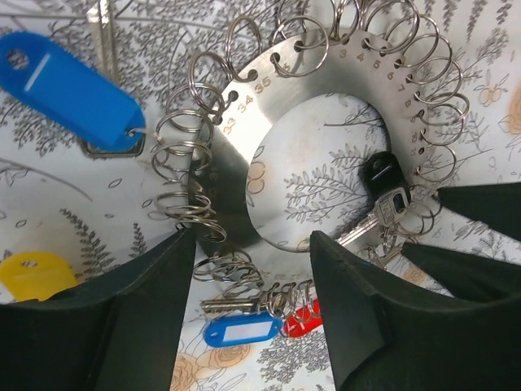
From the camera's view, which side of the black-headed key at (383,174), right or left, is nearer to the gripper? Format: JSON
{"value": "left"}
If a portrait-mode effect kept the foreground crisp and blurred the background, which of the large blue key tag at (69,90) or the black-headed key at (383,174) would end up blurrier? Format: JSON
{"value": "the black-headed key"}
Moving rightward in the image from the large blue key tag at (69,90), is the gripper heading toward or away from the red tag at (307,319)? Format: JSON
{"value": "toward"}
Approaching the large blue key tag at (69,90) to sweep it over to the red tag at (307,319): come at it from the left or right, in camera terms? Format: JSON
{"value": "left"}
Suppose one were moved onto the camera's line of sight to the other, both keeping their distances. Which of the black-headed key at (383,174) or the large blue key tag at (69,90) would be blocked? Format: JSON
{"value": "the black-headed key"}
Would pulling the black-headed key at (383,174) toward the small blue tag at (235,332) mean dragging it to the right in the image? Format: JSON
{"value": "no"}
